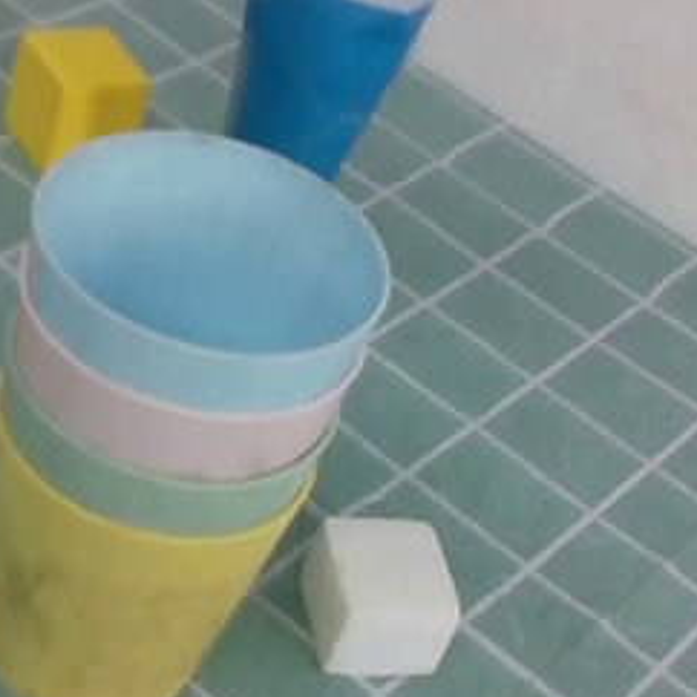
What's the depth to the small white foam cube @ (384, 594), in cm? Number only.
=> 49.8
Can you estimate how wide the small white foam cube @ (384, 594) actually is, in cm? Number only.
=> 4.5
